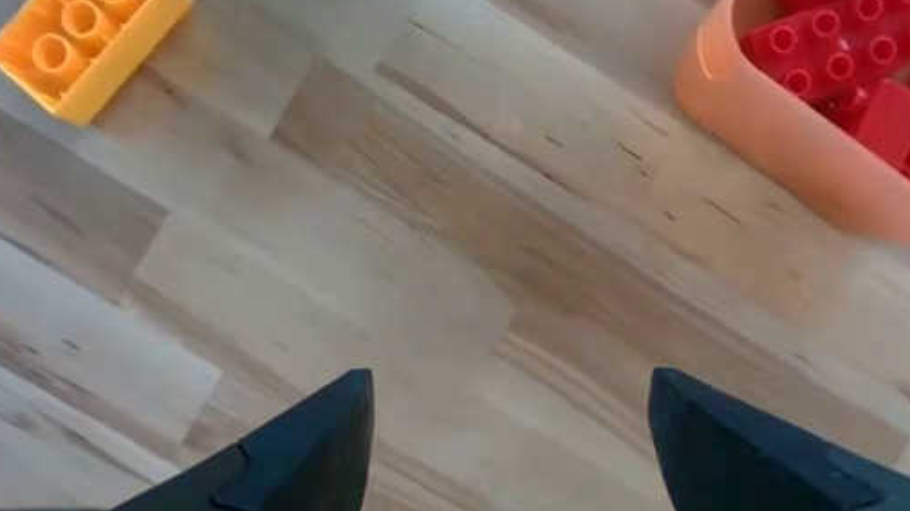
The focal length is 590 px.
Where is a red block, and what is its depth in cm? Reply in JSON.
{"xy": [838, 46], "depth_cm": 20.9}
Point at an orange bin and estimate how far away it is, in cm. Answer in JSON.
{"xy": [842, 181], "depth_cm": 18.9}
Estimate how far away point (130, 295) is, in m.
0.231
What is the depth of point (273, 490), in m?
0.063
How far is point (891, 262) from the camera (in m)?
0.238
